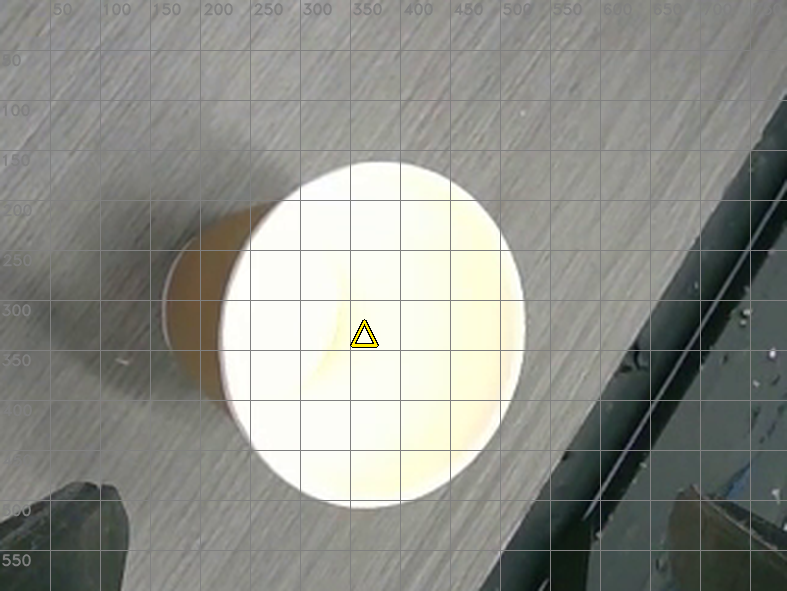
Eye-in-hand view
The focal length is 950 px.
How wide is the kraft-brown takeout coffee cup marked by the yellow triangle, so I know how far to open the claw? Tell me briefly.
0.086 meters wide.
